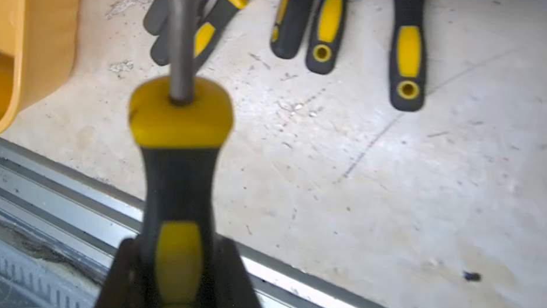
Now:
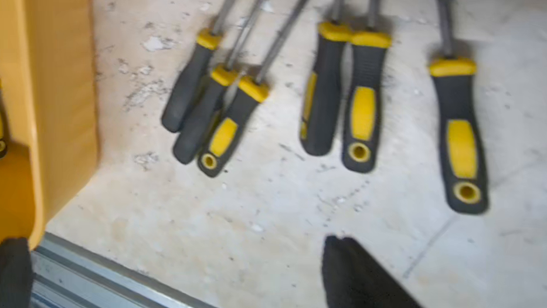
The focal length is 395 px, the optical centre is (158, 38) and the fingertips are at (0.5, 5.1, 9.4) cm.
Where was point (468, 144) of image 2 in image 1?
[415, 47]
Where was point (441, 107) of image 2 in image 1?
[396, 17]
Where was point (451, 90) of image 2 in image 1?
[406, 0]
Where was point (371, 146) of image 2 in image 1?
[333, 49]
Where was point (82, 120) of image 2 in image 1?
[67, 20]
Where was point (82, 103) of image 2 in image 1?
[68, 3]
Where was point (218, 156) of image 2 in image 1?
[194, 58]
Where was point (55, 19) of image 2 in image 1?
out of view
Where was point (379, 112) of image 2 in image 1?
[343, 22]
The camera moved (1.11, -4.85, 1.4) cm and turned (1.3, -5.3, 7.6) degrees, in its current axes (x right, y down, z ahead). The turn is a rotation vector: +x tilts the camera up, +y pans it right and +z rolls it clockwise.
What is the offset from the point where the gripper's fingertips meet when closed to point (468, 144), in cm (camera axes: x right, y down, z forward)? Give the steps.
Same point in image 1: (415, 47)
Lens distortion: small
Without the rotation = (415, 47) rotated by (-1.3, 5.3, -7.6) degrees = (470, 18)
Disparity in y = 18 - 144 = -126 px
Pixels from centre = 18 - 38 = -20 px
Depth = (focal length · move down - pixels from centre · move ahead) / disparity = (395 · (-4.85) - (-20) · 1.4) / (-126) = (-1915.75 - (-28)) / (-126) = -1887.75 / (-126) = 15.0 cm
Right of the camera ≈ 11.8 cm
Down from the camera ≈ 3.8 cm
From the fingertips = (right, down, depth) - fingertips = (11.8, 3.8, 15.0) - (0.5, 5.1, 9.4) = (11.3, -1.3, 5.6) cm
Is that point where the fingertips would close? no
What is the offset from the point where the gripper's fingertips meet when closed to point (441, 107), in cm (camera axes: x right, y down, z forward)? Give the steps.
Same point in image 1: (396, 17)
Lens distortion: small
Without the rotation = (396, 17) rotated by (-1.3, 5.3, -7.6) degrees = (444, -11)
Disparity in y = -11 - 107 = -118 px
Pixels from centre = -11 - 38 = -49 px
Depth = (focal length · move down - pixels from centre · move ahead) / disparity = (395 · (-4.85) - (-49) · 1.4) / (-118) = (-1915.75 - (-68.6)) / (-118) = -1847.15 / (-118) = 15.7 cm
Right of the camera ≈ 11.2 cm
Down from the camera ≈ 2.6 cm
From the fingertips = (right, down, depth) - fingertips = (11.2, 2.6, 15.7) - (0.5, 5.1, 9.4) = (10.7, -2.5, 6.3) cm
Is that point where the fingertips would close? no
